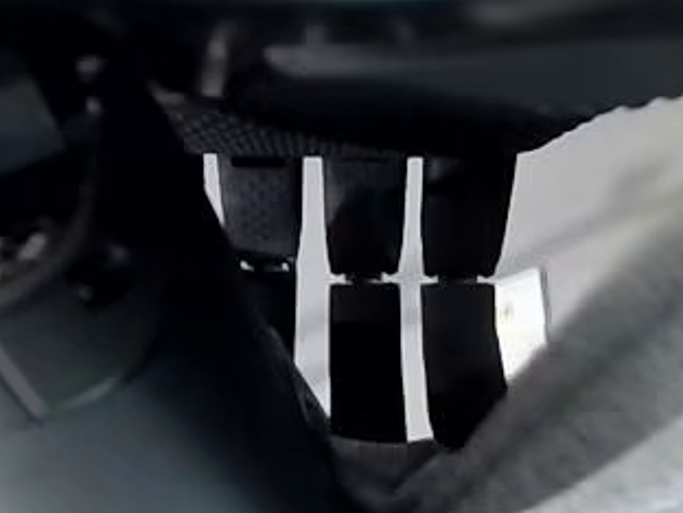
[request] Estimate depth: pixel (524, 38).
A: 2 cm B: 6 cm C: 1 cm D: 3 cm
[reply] B
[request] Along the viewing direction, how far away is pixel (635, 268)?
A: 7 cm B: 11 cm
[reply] B
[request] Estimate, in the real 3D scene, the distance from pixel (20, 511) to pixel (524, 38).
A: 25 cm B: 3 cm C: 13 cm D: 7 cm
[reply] D
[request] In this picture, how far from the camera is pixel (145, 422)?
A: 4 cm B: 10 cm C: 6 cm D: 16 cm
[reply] C
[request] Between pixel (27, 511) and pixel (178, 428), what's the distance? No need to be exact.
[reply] 2 cm
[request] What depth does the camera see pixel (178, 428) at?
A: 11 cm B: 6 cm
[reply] B
